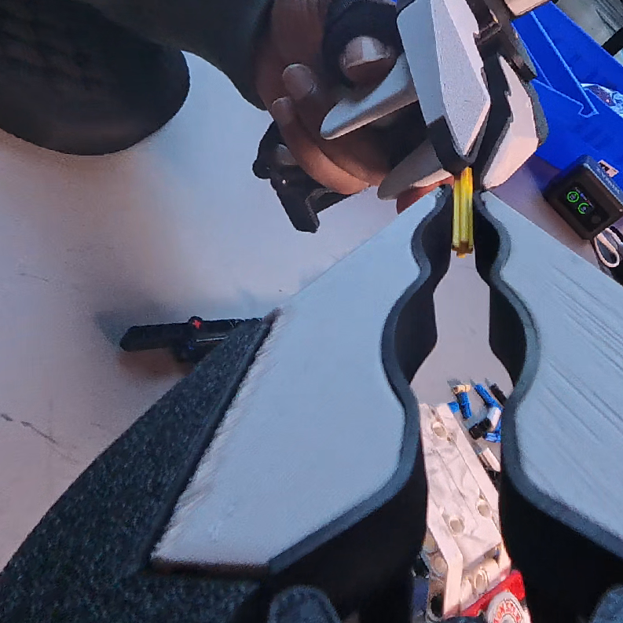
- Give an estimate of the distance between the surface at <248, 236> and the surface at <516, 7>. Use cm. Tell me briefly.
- Around 18.5 cm, point to point.
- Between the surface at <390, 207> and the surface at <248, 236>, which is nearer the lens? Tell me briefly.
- the surface at <248, 236>
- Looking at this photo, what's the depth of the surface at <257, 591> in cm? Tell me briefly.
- Roughly 6.7 cm from the viewpoint.
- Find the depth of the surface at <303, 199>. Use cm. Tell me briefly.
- 29.2 cm, roughly.
